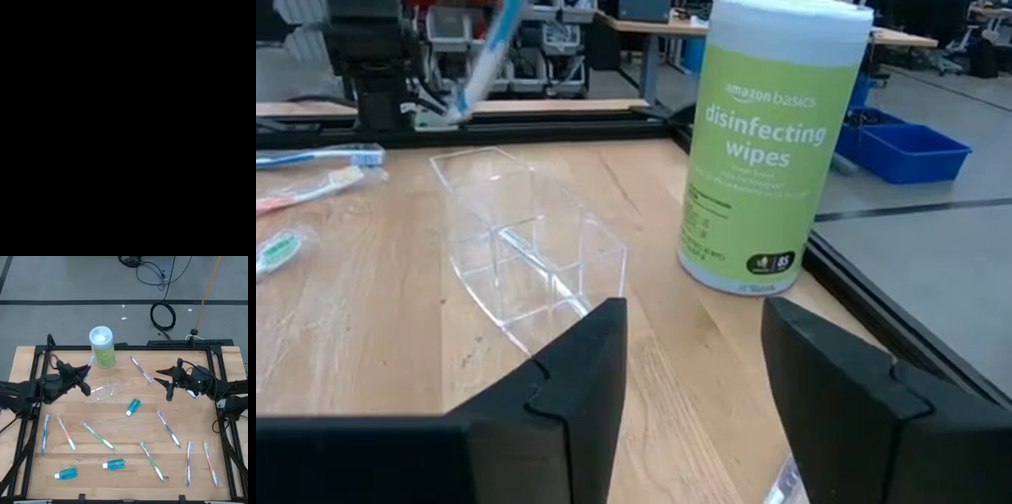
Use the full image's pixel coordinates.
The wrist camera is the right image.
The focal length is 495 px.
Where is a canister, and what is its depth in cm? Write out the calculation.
Position in the image: (769, 137)
Opposite edges: (693, 128), (831, 156)
Span in pixels = sqrt((831 - 693)**2 + (156 - 128)**2) = 141 px
Actual span ~ 9.9 cm
Depth = focal length * actual span / span in pixels = 495 * 9.9 / 141 = 34.8 cm
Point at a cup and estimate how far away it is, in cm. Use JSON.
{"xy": [530, 252], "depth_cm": 41.8}
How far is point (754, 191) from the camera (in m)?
0.34
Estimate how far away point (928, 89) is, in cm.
485.2
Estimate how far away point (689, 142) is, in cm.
64.5
